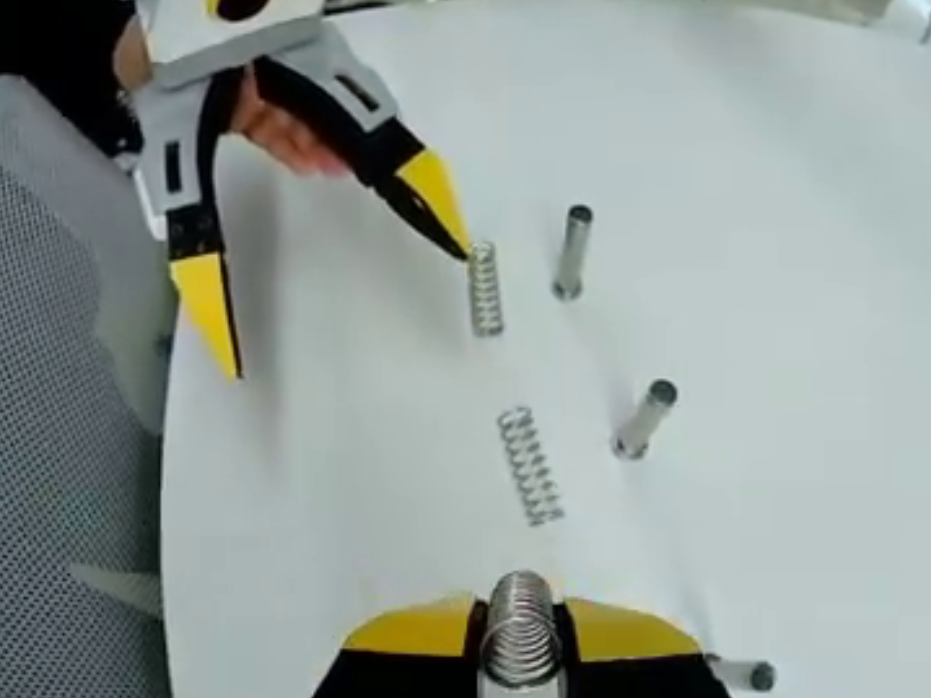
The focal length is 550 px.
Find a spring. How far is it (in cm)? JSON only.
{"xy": [532, 473], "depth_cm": 25.3}
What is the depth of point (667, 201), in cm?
35.1
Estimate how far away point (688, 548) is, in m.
0.24
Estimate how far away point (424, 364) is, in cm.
28.1
